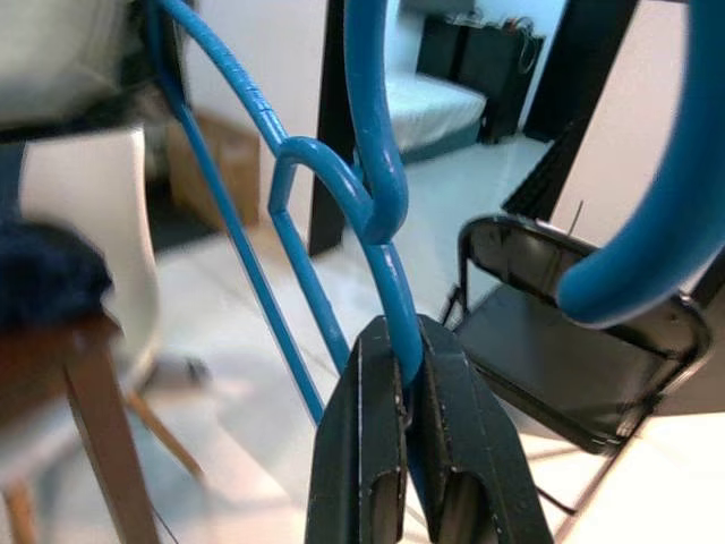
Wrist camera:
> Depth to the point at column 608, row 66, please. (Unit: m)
0.915 m
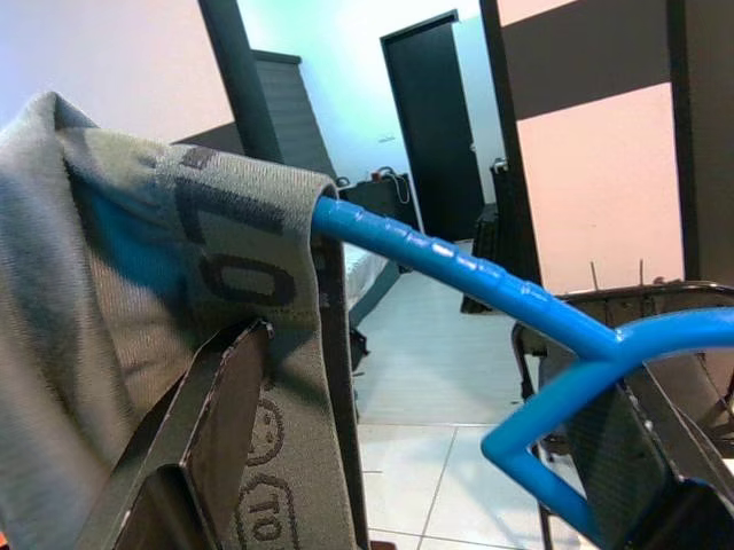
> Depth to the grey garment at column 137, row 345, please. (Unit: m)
0.101 m
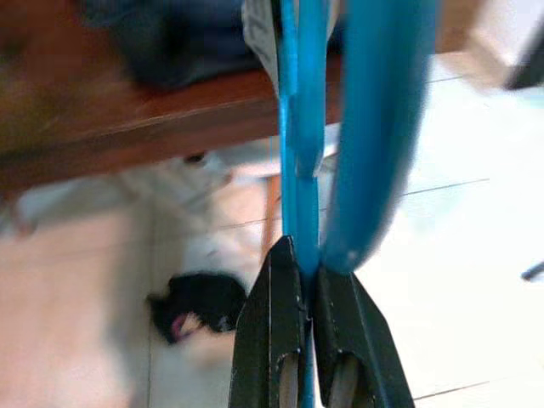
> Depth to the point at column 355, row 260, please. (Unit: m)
0.074 m
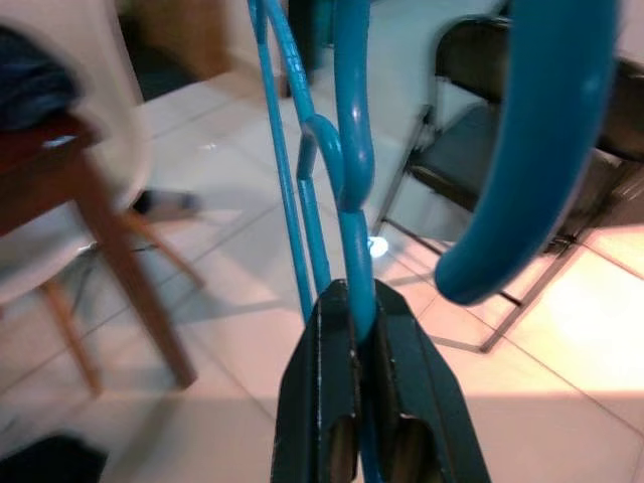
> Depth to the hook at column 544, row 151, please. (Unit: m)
0.055 m
